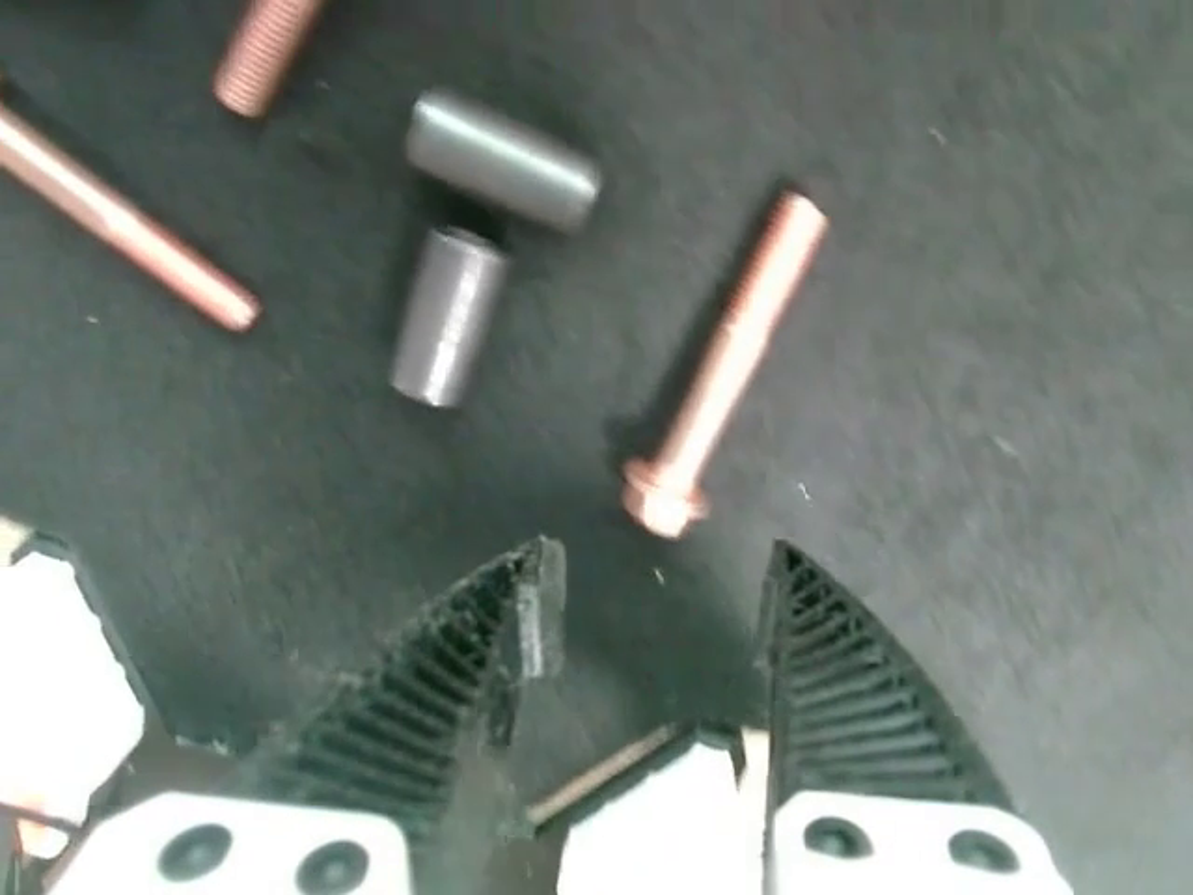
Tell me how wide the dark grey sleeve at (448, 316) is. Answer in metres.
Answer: 0.017 m.
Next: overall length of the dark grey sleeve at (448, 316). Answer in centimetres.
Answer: 3.6 cm.
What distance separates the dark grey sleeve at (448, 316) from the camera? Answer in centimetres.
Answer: 17.3 cm.
